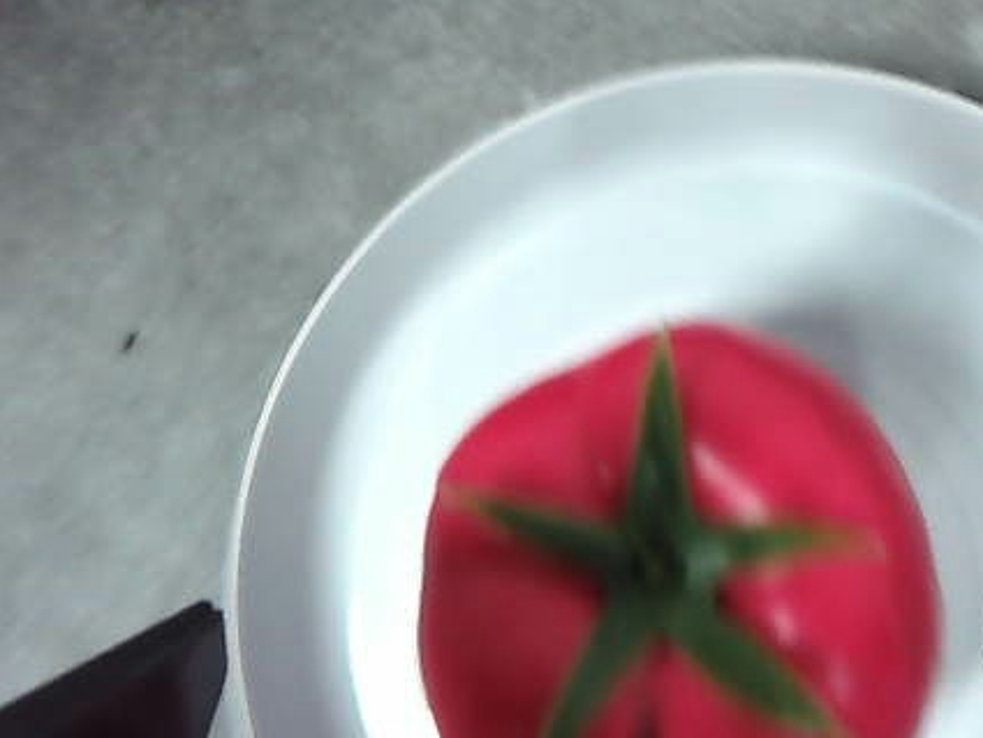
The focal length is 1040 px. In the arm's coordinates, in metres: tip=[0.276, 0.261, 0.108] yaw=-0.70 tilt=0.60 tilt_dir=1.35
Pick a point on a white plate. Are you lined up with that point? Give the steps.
White plate: at (429, 294)
Going straight down, the gripper lands at: (641, 627)
Error right in the image ≈ -0.057 m
Error up in the image ≈ 0.059 m
Image right, in the arm's axes = (cos(yaw), sin(yaw)) = (cos(-0.70), sin(-0.70)) = (0.765, -0.644)
Image up, in the arm's axes = (-sin(yaw), cos(yaw)) = (0.644, 0.765)
Move = error right × image right + error up × image up = -0.057 × (0.765, -0.644) + 0.059 × (0.644, 0.765) = (-0.006, 0.082) m
New position = tip + move = (0.276, 0.261) + (-0.006, 0.082) = (0.270, 0.343) m
Length of the move = √((-0.006)² + 0.082²) = 0.082 m
Lined up (within 0.02 m)? 0.082 ≥ 0.02, so no
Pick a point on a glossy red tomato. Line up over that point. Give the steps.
Glossy red tomato: at (678, 600)
Going straight down, the gripper lands at: (641, 627)
Error right in the image ≈ 0.004 m
Error up in the image ≈ 0.003 m
Image right, in the arm's axes = (cos(yaw), sin(yaw)) = (cos(-0.70), sin(-0.70)) = (0.765, -0.644)
Image up, in the arm's axes = (-sin(yaw), cos(yaw)) = (0.644, 0.765)
Move = error right × image right + error up × image up = 0.004 × (0.765, -0.644) + 0.003 × (0.644, 0.765) = (0.005, 0.000) m
New position = tip + move = (0.276, 0.261) + (0.005, 0.000) = (0.281, 0.261) m
Length of the move = √(0.005² + 0.000²) = 0.005 m
Lined up already (within 0.02 m)? 0.005 < 0.02, so yes
